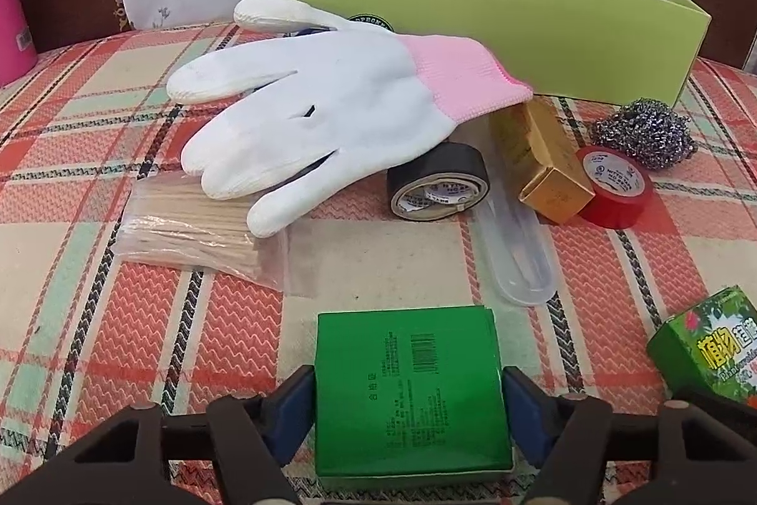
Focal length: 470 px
The gold box near (541, 159), compared to the plain green box near (413, 396), appears on the right side in the image.
The depth of the plain green box near (413, 396) relative to the steel scourer, from the camera's perspective: closer.
Compared with the steel scourer, the open lime-green box near (497, 9) sits to the left in the photo.
toward the plain green box near (413, 396), the camera-relative depth direction for the gold box near (541, 159): closer
Pushing the plain green box near (413, 396) to the open lime-green box near (497, 9) moves it, in depth from the camera, farther
In image terms, the vertical direction the gold box near (541, 159) must move to reach the plain green box near (413, 396) is down.
